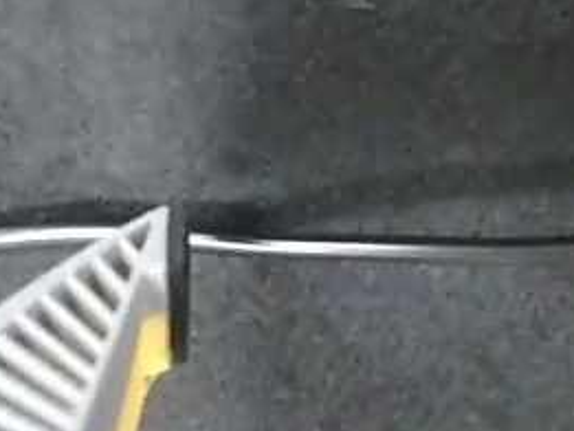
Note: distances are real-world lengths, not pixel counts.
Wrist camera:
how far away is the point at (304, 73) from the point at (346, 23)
0.8 centimeters
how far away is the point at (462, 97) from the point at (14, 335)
6.2 centimeters
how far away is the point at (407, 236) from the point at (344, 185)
1.2 centimeters
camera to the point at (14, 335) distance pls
10.3 centimeters
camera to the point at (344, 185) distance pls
13.4 centimeters
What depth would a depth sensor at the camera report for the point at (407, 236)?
13.7 centimeters
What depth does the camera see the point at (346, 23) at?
12.3 centimeters
